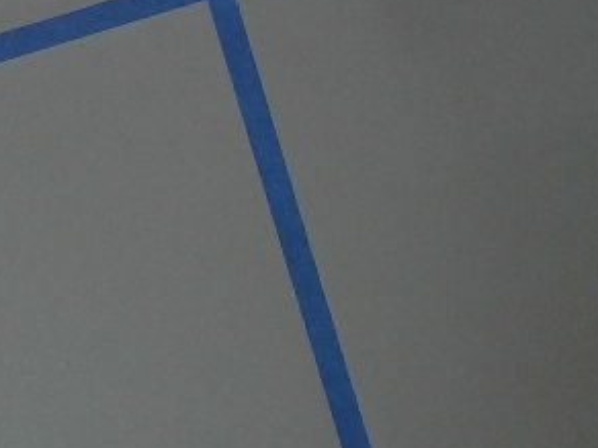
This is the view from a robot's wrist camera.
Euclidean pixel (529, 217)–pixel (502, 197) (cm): 1.1
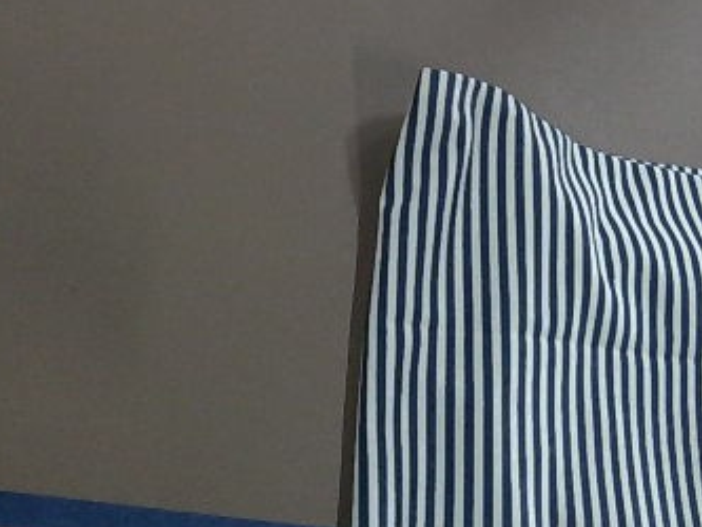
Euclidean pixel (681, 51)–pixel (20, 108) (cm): 26.1
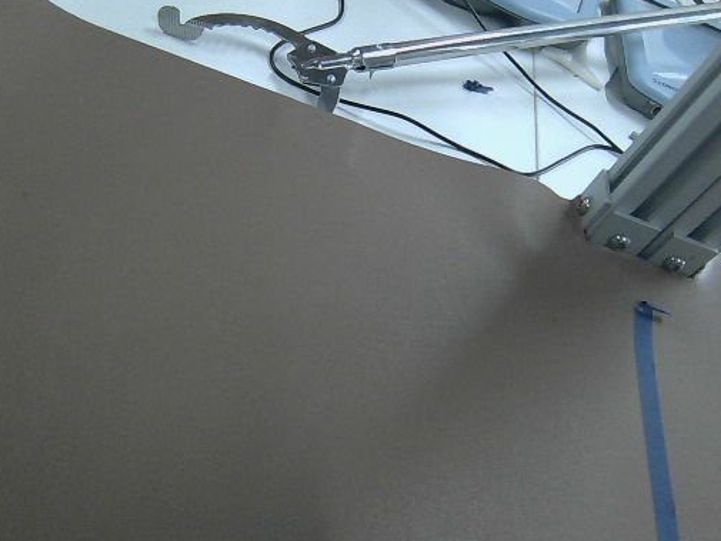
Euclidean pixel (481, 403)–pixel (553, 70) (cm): 50.2
